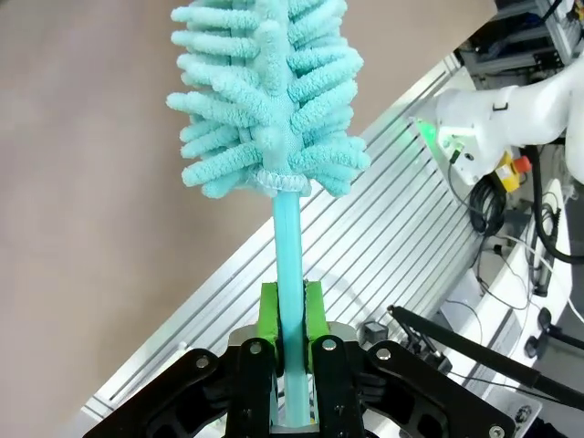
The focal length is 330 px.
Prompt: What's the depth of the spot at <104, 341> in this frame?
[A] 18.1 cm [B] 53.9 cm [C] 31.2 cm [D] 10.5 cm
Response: C

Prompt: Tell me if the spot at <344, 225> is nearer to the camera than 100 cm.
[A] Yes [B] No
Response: A

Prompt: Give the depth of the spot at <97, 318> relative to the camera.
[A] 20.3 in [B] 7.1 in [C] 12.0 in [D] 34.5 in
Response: C

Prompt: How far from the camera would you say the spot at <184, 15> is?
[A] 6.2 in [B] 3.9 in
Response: B

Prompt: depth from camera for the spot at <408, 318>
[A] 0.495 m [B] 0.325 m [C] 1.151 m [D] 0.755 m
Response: A

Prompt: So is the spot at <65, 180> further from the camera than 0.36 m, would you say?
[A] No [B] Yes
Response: A

